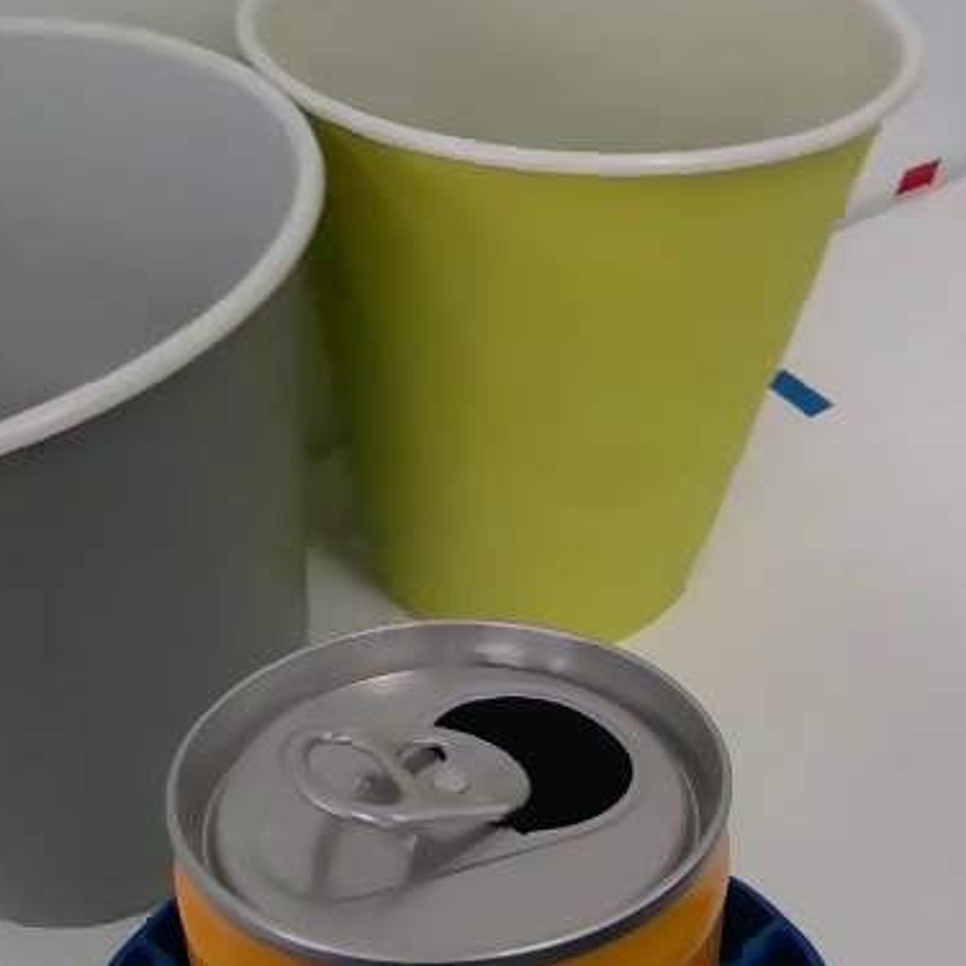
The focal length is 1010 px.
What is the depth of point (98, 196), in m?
0.315
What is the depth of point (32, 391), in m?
0.364
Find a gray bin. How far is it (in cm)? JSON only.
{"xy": [65, 474], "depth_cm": 18.9}
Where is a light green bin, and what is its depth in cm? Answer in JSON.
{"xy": [589, 253], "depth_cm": 26.3}
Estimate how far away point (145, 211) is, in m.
0.313
